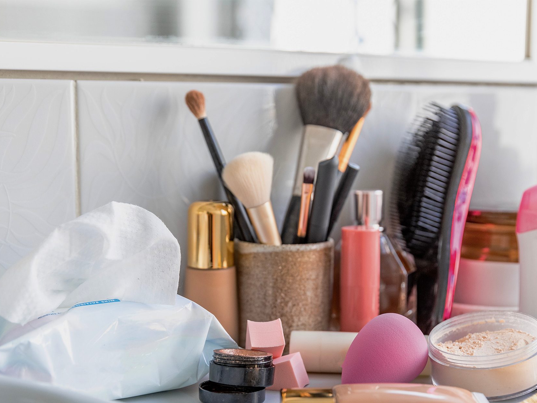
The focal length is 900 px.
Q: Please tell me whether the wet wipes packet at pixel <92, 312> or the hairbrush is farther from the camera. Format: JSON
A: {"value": "hairbrush"}
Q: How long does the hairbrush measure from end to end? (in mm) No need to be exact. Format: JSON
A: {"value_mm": 164}
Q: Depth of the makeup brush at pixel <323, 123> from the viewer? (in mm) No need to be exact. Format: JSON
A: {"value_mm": 640}
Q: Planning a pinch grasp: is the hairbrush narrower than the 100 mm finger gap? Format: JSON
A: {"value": true}
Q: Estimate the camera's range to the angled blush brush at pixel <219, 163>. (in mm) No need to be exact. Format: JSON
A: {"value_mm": 623}
